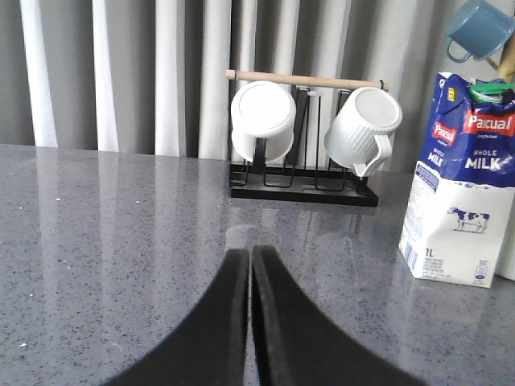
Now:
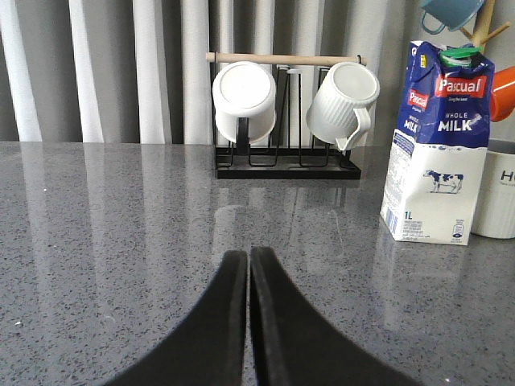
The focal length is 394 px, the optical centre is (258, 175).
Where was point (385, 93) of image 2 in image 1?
[406, 118]
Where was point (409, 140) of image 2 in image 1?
[434, 174]
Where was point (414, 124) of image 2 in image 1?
[439, 158]
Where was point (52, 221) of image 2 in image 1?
[63, 234]
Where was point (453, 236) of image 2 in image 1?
[475, 277]
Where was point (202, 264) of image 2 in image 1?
hidden
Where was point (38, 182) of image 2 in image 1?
[51, 191]
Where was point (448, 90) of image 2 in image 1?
[478, 127]
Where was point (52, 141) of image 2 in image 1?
[67, 147]
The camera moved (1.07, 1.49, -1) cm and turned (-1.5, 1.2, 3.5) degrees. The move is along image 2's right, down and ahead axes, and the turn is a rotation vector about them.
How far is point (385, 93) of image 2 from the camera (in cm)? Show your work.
In image 1: (406, 118)
Lens distortion: small
Without the rotation = (406, 118) rotated by (1.5, -1.2, -3.5) degrees = (393, 99)
Parallax in x = 393 − 385 = 8 px, too small to triangulate
Estimated depth ≈ 81.9 cm
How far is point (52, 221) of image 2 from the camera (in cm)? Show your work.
In image 1: (63, 234)
Lens distortion: small
Without the rotation = (63, 234) rotated by (1.5, -1.2, -3.5) degrees = (57, 236)
Parallax in y = 236 − 221 = 15 px
Pixels from centre = 236 − 175 = 61 px
Depth = (focal length × move down − pixels from centre × move ahead) / parallax = (394 × 1.49 − 61 × (-1)) / 15 = (587.06 − (-61)) / 15 = 648.06 / 15 = 43.2 cm
